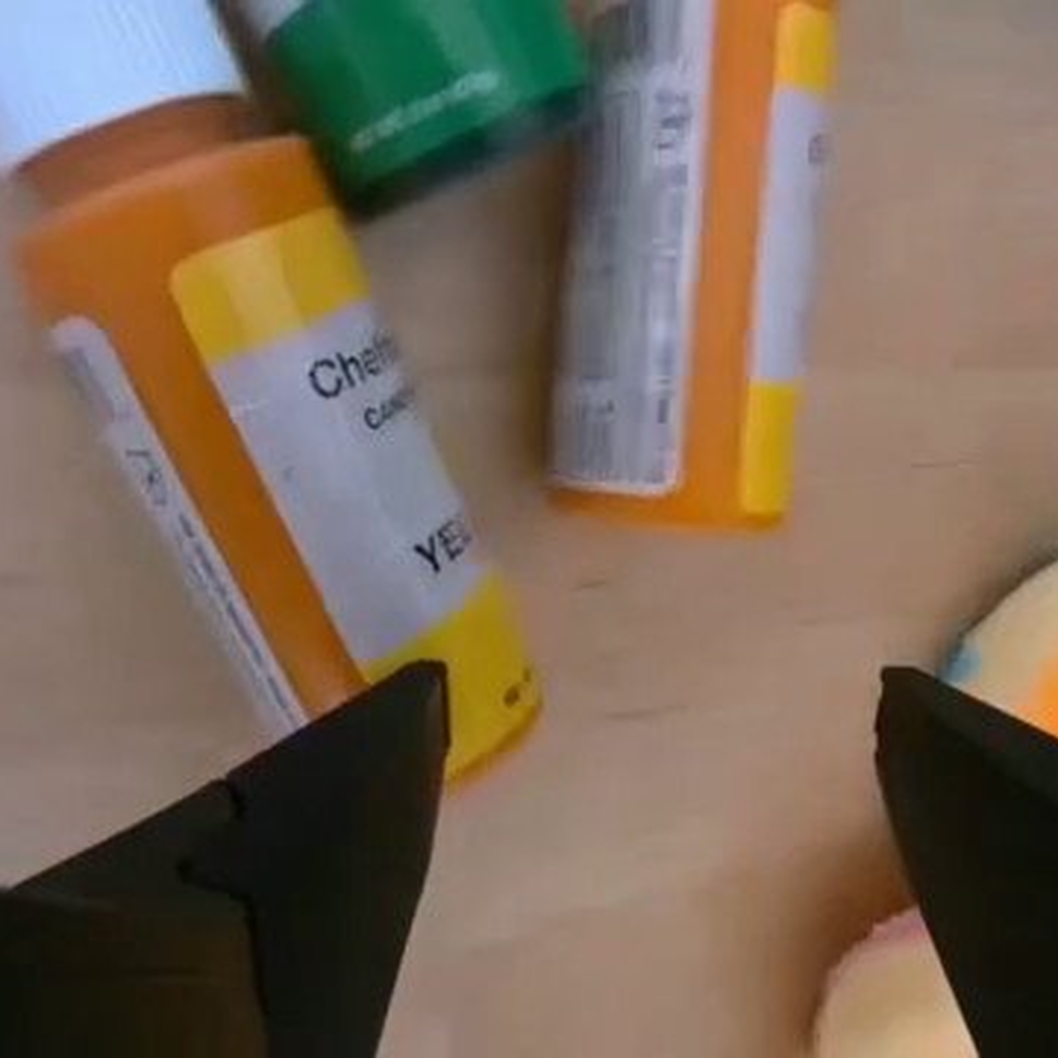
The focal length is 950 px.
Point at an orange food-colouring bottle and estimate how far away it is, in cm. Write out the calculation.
Position in the image: (221, 339)
Endpoints: (104, 436), (371, 313)
Span in the image = sqrt((371 - 104)^2 + (436 - 313)^2) = 294 px
True span: about 3.2 cm
Distance = focal length * true span / span in the image = 950 * 3.2 / 294 = 10.3 cm
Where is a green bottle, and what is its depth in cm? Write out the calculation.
Position in the image: (430, 83)
Endpoints: (298, 107), (583, 107)
Span in the image = 583 - 298 = 285 px
True span: about 3.4 cm
Distance = focal length * true span / span in the image = 950 * 3.4 / 285 = 11.3 cm
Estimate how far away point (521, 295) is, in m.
0.142
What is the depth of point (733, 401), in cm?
12.1
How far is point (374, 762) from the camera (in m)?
0.080
